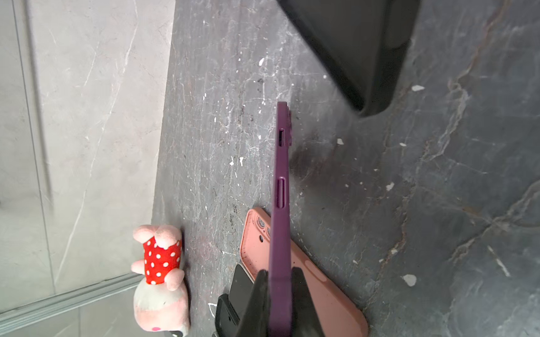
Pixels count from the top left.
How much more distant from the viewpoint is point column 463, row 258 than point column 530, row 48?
2.2 cm
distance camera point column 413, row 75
12.5 cm
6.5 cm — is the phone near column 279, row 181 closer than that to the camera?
No
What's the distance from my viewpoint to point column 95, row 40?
42.8 cm
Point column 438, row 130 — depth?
11.7 cm
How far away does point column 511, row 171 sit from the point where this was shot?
9.6 cm
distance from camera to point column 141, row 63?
48.7 cm
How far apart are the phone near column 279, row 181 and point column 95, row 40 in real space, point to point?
52.3 cm
